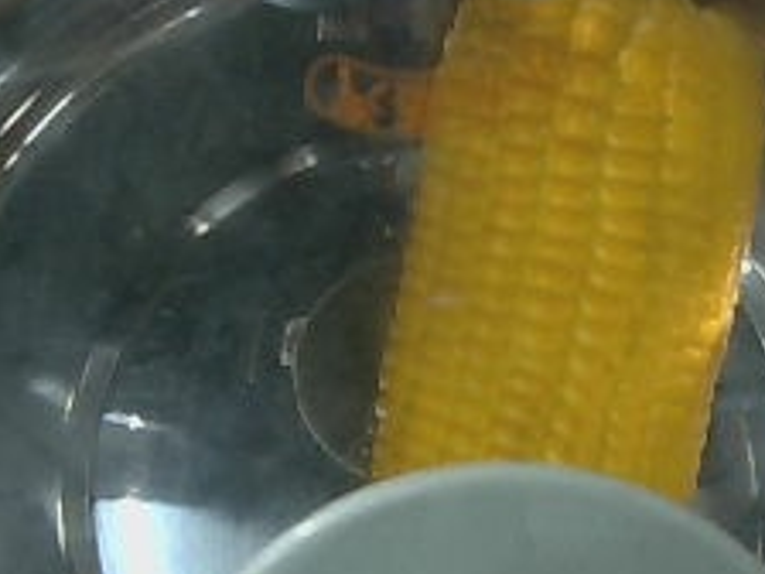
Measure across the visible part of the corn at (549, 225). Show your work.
Real size ≈ 4.9 cm
Edges: (415, 206), (746, 255)
Size in pixels = √((746 − 415)² + (255 − 206)²) = 335 px
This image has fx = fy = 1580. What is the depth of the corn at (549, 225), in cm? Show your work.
Depth = focal length × real size / size in pixels = 1580 × 4.9 / 335 = 23.1 cm
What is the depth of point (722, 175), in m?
0.224
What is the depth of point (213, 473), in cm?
28.6
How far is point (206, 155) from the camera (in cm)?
27.1
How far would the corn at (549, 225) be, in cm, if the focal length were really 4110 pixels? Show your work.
Depth = focal length × real size / size in pixels = 4110 × 4.9 / 335 = 60.1 cm
